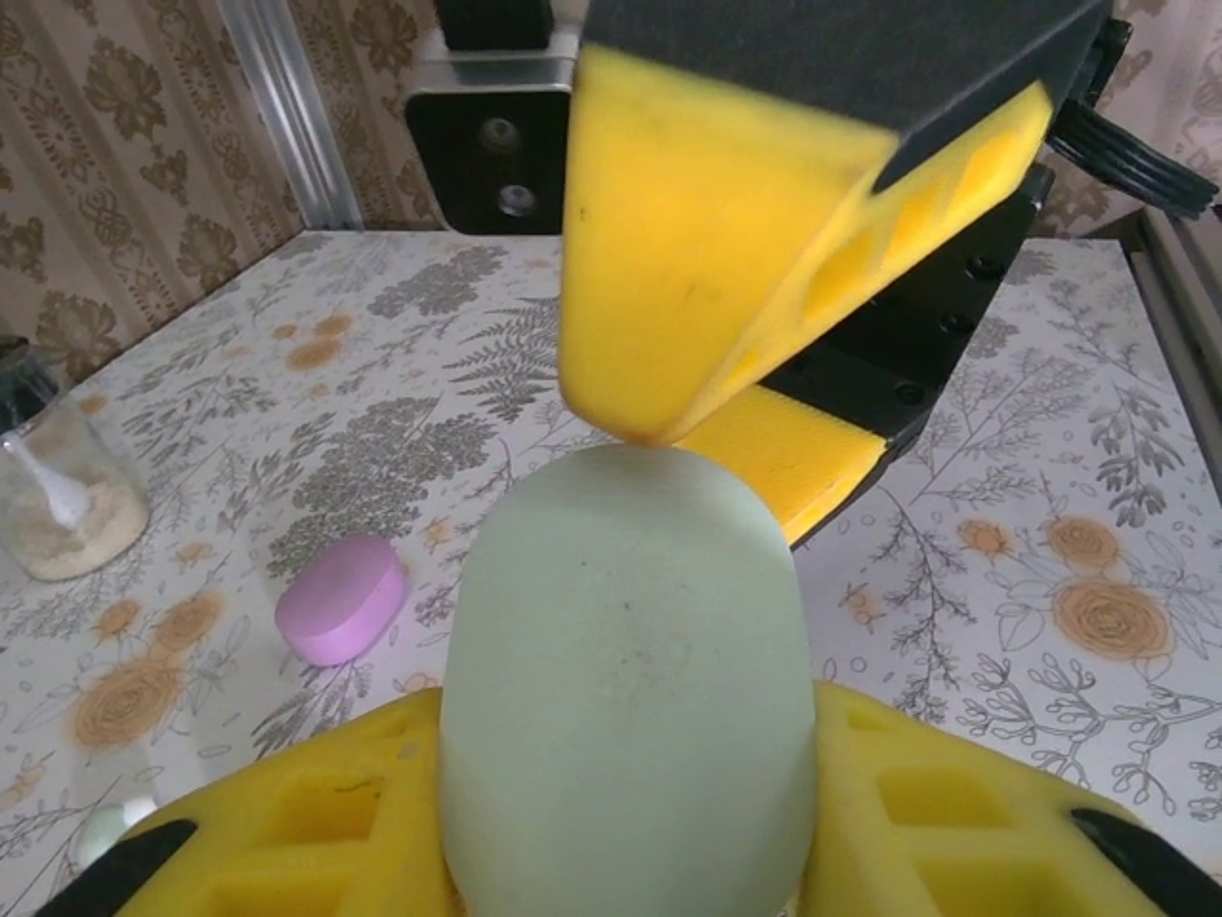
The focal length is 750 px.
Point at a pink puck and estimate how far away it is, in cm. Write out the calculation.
Location: (344, 598)
Opposite edges: (293, 650), (393, 551)
Size in the image = √((393 - 293)² + (650 - 551)²) = 141 px
True size ≈ 5.6 cm
Depth = focal length · true size / size in the image = 750 · 5.6 / 141 = 29.8 cm
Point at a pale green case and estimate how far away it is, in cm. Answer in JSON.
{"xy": [621, 669], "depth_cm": 7.5}
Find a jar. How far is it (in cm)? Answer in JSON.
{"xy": [48, 497], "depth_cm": 35.7}
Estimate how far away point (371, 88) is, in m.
0.685
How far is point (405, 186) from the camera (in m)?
0.741
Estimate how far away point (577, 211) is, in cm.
7.9
